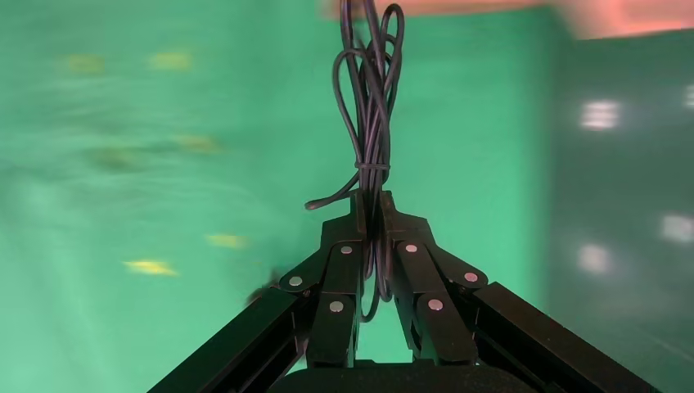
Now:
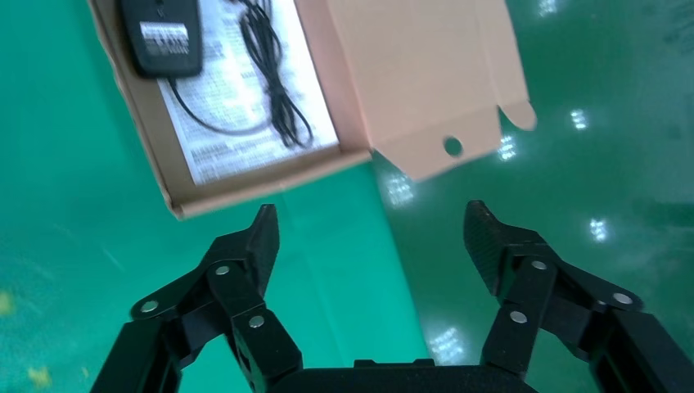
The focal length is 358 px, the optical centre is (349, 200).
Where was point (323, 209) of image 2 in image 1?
[490, 72]
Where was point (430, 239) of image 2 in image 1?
[586, 145]
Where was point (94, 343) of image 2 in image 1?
[252, 139]
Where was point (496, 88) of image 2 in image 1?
out of view
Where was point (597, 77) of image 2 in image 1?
out of view
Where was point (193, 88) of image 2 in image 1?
out of view
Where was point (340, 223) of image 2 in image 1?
[502, 95]
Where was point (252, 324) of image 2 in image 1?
on the gripper
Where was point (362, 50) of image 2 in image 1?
out of view
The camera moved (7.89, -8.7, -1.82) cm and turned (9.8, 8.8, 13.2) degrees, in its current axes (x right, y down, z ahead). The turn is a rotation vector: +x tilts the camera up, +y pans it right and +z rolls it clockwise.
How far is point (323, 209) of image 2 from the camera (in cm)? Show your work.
In image 1: (490, 72)
Lens distortion: small
Without the rotation = (490, 72) rotated by (-9.8, -8.8, -13.2) degrees = (402, 121)
Disparity in y = 121 - 209 = -88 px
Pixels from centre = 121 - 200 = -79 px
Depth = (focal length * move down - pixels from centre * move ahead) / disparity = (358 * (-8.7) - (-79) * (-1.82)) / (-88) = (-3114.6 - 143.78) / (-88) = -3258.38 / (-88) = 37.0 cm
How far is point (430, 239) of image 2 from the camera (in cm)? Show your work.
In image 1: (586, 145)
Lens distortion: small
Without the rotation = (586, 145) rotated by (-9.8, -8.8, -13.2) degrees = (500, 167)
Disparity in y = 167 - 239 = -72 px
Pixels from centre = 167 - 200 = -33 px
Depth = (focal length * move down - pixels from centre * move ahead) / disparity = (358 * (-8.7) - (-33) * (-1.82)) / (-72) = (-3114.6 - 60.06) / (-72) = -3174.66 / (-72) = 44.1 cm
